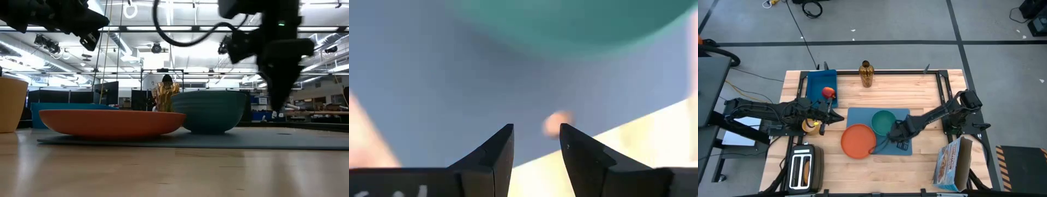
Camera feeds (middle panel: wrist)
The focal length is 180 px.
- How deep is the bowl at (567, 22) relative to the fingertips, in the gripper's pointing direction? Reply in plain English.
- The bowl at (567, 22) lies ahead of the gripper tips, along the gripper axis, by 5.2 cm.
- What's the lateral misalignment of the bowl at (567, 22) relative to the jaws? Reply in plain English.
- The left-right offset of the bowl at (567, 22) with respect to the end effector is 2.4 cm right.
